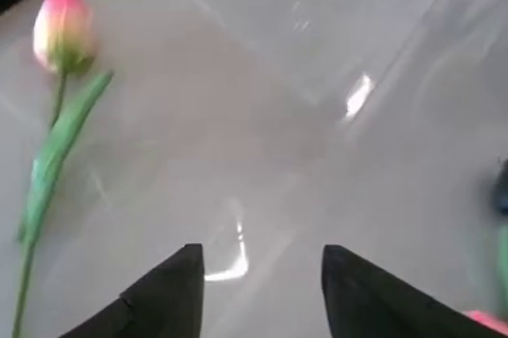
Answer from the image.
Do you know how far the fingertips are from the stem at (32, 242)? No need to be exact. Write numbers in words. Fifteen centimetres.
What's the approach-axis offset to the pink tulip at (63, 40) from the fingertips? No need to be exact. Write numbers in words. Fourteen centimetres.
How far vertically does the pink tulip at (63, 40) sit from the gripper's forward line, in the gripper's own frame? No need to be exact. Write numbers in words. Five centimetres up.
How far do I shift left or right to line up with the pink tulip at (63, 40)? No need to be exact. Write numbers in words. Ten centimetres to the left.
